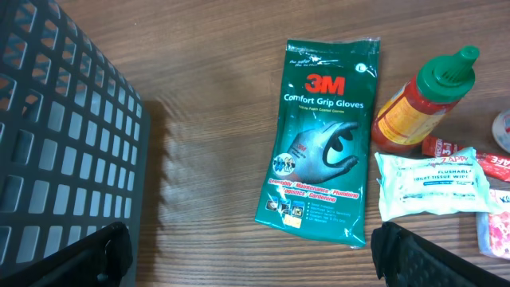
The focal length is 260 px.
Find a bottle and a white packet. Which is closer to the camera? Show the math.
Bottle: pixel (408, 118), depth ≈ 26.3 cm
White packet: pixel (438, 186), depth ≈ 29.7 cm
Compare the depths: 26.3 < 29.7
Answer: bottle
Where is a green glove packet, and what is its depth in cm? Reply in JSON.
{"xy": [314, 186], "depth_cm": 33.7}
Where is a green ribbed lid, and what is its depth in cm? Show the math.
Pixel: (445, 79)
Opposite edges: (443, 55), (460, 98)
Apparent span = √((460 - 443)² + (98 - 55)²) = 46 px
Actual span ≈ 3.9 cm
Distance from the camera = focal length · actual span / apparent span = 260 · 3.9 / 46 = 22.0 cm
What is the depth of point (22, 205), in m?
0.201
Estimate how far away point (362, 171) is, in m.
0.335
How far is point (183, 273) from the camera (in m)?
0.353
